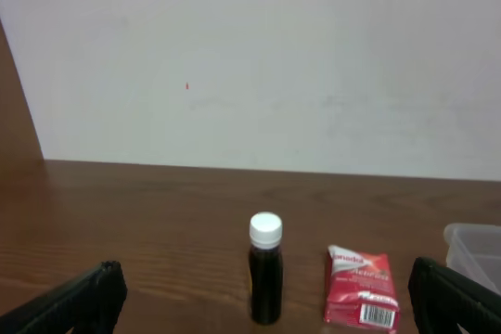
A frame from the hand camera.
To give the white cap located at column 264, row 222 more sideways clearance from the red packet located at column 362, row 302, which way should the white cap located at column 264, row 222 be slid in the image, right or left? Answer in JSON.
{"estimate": "left"}
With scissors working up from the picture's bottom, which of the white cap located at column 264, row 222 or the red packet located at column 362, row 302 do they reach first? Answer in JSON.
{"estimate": "the red packet"}
